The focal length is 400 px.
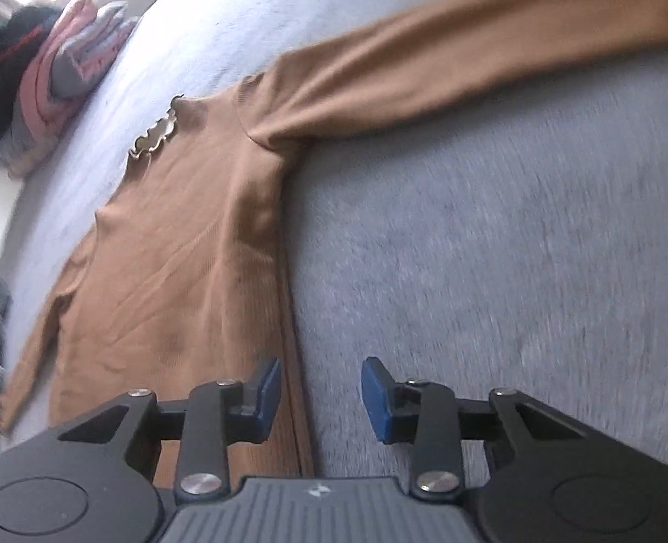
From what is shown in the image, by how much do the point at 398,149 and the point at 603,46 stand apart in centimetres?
12.7

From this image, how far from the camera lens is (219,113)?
1.098 ft

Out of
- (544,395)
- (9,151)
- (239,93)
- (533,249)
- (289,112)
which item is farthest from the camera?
(9,151)

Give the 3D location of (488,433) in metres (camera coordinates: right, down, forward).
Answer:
(0.037, 0.039, 0.085)

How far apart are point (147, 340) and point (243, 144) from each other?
0.537 feet

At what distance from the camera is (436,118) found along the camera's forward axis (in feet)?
0.65

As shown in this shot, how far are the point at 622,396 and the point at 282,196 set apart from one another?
0.21 meters

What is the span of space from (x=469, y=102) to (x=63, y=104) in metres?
1.28

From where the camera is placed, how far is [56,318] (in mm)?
401

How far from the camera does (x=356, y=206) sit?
0.688 ft

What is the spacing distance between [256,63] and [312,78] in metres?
0.12

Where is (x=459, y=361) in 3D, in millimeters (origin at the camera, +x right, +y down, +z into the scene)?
(49, 35, 149)

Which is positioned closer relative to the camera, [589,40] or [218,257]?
[589,40]

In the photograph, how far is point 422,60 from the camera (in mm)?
219

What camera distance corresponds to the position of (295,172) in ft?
0.81

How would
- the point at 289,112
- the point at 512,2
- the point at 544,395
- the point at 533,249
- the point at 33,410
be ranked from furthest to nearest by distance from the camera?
the point at 33,410 > the point at 289,112 > the point at 512,2 > the point at 533,249 > the point at 544,395

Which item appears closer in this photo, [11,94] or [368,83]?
[368,83]

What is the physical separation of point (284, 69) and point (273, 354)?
0.730ft

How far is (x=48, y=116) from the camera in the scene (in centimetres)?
94.3

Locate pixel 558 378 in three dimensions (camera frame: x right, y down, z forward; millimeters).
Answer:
(80, 38, 123)

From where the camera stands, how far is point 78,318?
0.37 m

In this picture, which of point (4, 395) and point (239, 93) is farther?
point (4, 395)

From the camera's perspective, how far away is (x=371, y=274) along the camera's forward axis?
7.46 inches
